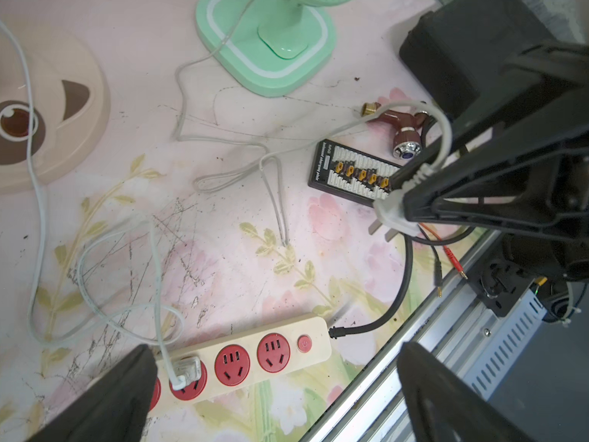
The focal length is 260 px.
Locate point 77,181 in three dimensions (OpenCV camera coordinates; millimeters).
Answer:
(-266, -45, 295)

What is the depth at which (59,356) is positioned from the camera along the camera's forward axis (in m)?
0.258

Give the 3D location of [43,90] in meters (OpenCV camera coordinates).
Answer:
(-0.300, -0.145, 0.282)

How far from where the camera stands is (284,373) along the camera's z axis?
0.282 m

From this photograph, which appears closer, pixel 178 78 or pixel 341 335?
pixel 341 335

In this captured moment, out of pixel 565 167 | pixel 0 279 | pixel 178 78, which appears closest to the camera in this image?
pixel 565 167

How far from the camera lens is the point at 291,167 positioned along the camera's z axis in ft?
1.204

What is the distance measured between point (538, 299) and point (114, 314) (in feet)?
1.897

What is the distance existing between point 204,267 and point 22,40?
0.350 metres

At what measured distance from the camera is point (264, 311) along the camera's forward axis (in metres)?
0.318

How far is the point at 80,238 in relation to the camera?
284 mm

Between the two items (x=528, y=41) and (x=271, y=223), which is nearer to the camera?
(x=271, y=223)

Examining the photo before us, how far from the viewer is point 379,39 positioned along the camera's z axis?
18.19 inches

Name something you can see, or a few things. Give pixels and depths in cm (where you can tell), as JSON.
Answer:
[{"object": "power strip", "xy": [251, 364], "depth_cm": 27.6}, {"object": "connector board", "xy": [352, 171], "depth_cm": 36.6}, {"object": "held plug", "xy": [390, 213], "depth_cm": 14.9}, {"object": "table", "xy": [233, 248], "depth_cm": 32.4}, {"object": "cord", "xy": [182, 108]}, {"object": "seated plug", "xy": [186, 370], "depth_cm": 24.2}]

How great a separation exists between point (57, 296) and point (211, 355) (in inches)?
7.15

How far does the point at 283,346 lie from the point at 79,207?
0.933ft

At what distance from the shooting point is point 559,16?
467 millimetres

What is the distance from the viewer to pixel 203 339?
29.5 cm
